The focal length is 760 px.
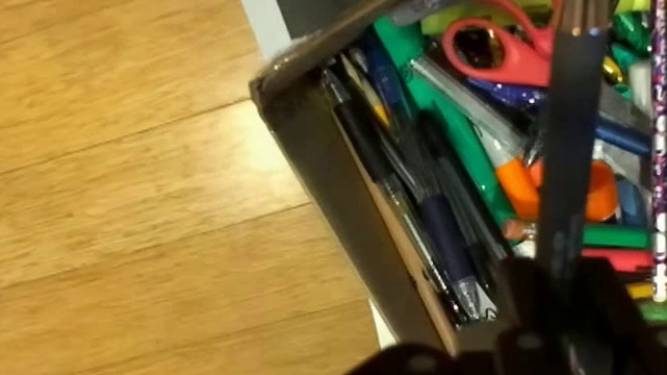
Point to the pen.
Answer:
(569,129)

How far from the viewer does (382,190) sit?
345 millimetres

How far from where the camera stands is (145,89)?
2.931 feet

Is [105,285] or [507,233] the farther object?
[105,285]

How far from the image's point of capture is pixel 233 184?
90.7 centimetres

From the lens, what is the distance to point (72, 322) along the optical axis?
101.4 centimetres

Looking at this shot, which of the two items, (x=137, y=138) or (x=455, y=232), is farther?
(x=137, y=138)

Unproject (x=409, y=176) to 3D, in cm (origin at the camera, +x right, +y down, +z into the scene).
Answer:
(3.4, -0.5, 34.0)

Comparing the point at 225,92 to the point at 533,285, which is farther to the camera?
the point at 225,92

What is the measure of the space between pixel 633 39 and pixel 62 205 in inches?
31.02

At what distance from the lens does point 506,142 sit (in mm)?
331

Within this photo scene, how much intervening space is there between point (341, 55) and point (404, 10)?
56 millimetres

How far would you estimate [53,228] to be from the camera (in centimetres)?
97.5

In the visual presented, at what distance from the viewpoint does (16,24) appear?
2.961 feet

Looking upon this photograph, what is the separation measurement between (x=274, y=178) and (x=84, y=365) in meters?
0.38

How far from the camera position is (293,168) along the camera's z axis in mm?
304

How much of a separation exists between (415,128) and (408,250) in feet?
0.18

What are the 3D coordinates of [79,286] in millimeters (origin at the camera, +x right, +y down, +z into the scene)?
(-315, 126, 994)
